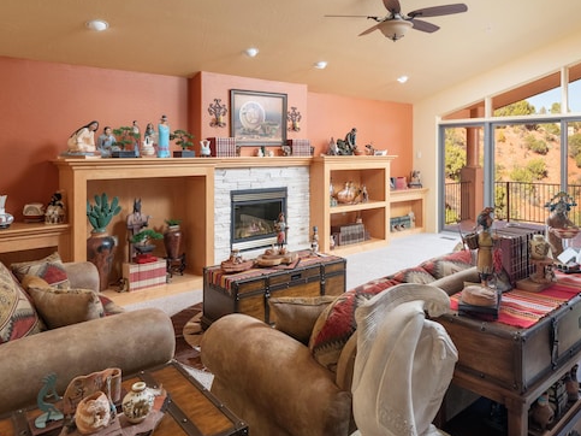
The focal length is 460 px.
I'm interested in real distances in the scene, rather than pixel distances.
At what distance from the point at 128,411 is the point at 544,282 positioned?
177 cm

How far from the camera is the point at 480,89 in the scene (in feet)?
24.3

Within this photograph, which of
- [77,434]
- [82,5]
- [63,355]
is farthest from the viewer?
[82,5]

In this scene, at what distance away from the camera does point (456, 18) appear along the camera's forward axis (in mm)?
5275

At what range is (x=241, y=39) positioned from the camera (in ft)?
16.1

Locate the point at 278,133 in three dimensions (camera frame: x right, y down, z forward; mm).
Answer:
(-167, -1192, 6405)

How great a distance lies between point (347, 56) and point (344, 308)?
479cm

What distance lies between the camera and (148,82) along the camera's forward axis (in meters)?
5.36

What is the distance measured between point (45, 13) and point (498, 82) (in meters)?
6.32

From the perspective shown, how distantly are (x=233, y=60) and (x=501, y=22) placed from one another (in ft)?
10.9

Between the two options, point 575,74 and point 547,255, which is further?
point 575,74

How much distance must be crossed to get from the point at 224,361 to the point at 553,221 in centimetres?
183

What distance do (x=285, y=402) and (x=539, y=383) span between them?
2.99ft

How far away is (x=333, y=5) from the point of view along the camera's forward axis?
179 inches

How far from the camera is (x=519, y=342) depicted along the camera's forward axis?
5.03 ft

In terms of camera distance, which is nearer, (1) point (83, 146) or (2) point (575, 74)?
(1) point (83, 146)

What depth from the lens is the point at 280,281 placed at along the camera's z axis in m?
3.87

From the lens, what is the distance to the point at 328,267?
4.20 meters

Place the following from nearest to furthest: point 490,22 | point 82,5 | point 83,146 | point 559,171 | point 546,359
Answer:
point 546,359 < point 82,5 < point 83,146 < point 490,22 < point 559,171

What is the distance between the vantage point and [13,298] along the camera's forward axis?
2.25 m

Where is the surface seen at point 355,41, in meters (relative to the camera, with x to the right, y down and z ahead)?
(0.79, -2.14, 5.50)

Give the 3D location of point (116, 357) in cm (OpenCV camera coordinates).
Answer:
(-82, 65, 218)
